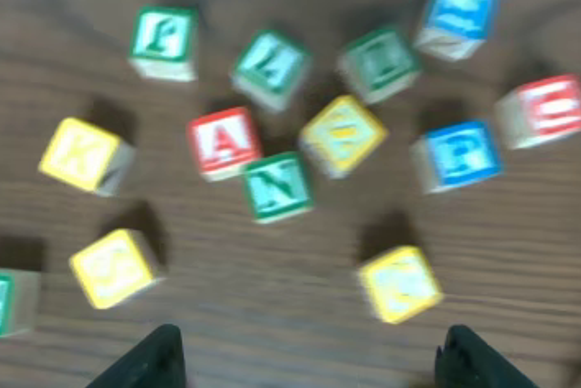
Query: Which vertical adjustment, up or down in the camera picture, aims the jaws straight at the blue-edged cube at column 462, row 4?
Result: up
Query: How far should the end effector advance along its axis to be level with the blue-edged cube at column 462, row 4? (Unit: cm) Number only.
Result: 23.6
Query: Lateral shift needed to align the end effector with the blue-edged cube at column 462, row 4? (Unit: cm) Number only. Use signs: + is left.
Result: -8.6
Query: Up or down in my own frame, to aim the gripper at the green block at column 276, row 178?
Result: down
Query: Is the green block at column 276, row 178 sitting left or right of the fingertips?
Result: left
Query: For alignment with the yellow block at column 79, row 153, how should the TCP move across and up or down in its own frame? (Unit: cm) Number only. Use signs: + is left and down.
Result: +11.6, +4.1
